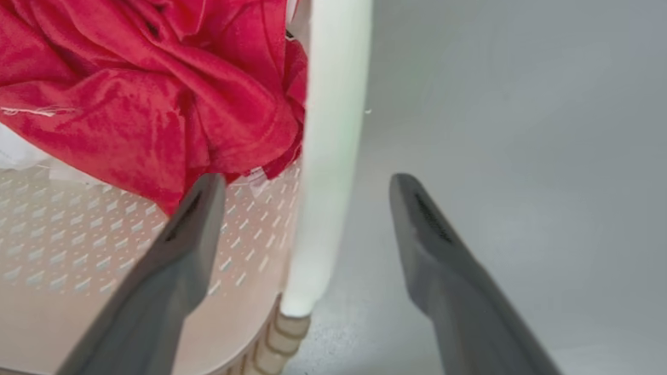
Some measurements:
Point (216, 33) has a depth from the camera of 20 cm.
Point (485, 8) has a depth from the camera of 23 cm.
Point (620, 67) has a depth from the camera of 24 cm.
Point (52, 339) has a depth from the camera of 16 cm.
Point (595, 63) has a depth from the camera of 24 cm.
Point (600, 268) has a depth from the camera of 30 cm.
